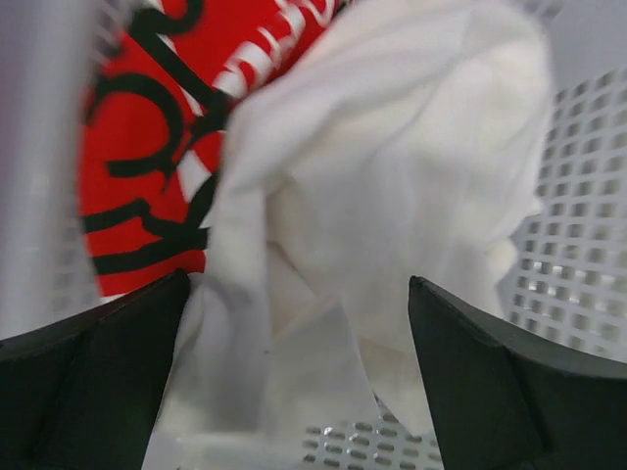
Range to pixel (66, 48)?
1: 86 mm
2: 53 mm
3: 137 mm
3
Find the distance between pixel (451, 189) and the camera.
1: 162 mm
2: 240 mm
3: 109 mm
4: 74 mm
1
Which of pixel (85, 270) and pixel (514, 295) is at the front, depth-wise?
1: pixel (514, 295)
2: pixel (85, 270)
2
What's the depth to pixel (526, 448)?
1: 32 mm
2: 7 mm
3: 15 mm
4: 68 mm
4
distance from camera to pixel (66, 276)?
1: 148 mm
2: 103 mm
1
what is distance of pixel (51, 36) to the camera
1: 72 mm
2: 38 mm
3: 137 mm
3
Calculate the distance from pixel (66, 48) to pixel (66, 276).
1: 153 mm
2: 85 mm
2
